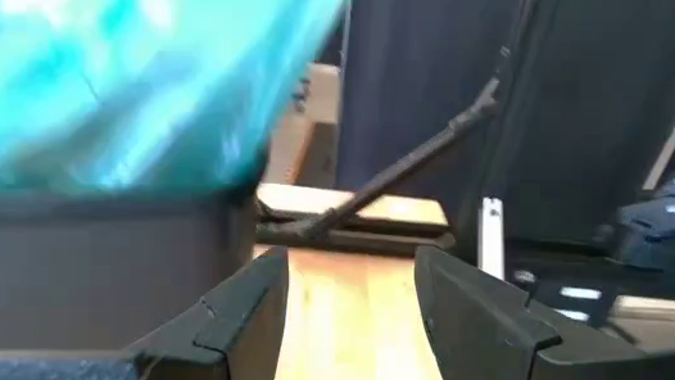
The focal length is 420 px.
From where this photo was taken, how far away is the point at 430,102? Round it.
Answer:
about 130 centimetres
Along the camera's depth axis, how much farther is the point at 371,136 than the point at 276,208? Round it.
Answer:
about 75 centimetres
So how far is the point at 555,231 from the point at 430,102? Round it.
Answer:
about 72 centimetres
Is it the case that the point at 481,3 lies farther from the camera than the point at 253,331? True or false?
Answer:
true
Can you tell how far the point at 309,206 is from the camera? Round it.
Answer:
about 67 centimetres
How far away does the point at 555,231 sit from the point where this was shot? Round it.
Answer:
about 67 centimetres
